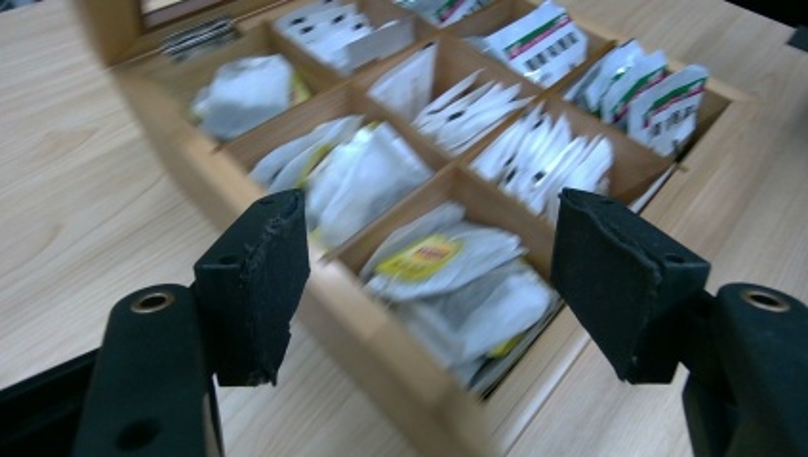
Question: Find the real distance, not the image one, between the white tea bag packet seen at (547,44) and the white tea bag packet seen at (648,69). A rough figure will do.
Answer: about 54 millimetres

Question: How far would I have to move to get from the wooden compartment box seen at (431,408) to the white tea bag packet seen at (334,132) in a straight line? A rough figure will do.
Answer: about 121 millimetres

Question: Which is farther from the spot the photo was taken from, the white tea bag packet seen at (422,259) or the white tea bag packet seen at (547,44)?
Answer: the white tea bag packet seen at (547,44)

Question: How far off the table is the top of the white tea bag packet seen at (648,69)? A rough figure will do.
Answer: about 78 millimetres

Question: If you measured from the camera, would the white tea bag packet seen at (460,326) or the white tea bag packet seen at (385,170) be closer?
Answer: the white tea bag packet seen at (460,326)

